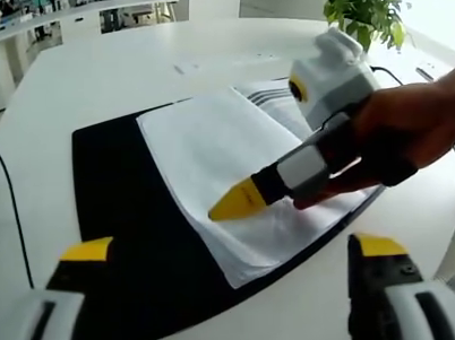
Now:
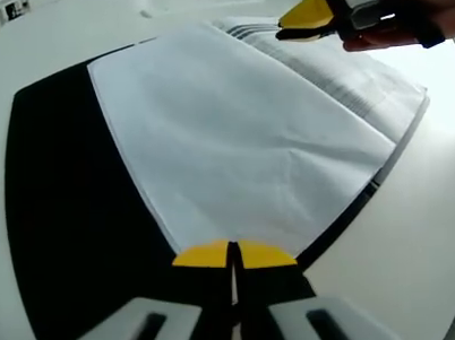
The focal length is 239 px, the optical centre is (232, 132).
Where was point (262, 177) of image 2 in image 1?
[264, 215]
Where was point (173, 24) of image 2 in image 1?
[204, 84]
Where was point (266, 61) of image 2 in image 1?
[279, 130]
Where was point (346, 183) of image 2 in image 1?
[321, 221]
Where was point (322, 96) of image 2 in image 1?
hidden
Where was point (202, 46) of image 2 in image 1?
[228, 112]
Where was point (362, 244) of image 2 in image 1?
[327, 261]
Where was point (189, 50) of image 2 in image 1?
[218, 114]
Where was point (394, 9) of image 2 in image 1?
moved
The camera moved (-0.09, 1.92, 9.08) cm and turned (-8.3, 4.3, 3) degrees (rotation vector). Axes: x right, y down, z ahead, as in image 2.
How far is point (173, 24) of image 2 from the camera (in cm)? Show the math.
In image 1: (204, 84)
Lens distortion: too large to triangulate
Depth by eye ~ 35.3 cm
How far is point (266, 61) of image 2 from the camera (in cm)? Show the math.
In image 1: (279, 130)
Lens distortion: small
Corrected for the turn = (279, 130) rotated by (8.3, -4.3, -3) degrees = (260, 93)
Disparity in y = 93 - 61 = 32 px
Pixels from centre = 93 - 132 = -39 px
Depth = (focal length * move down - pixels from centre * move ahead) / disparity = (239 * 1.92 - (-39) * 9.08) / 32 = (458.88 - (-354.12)) / 32 = 813 / 32 = 25.4 cm
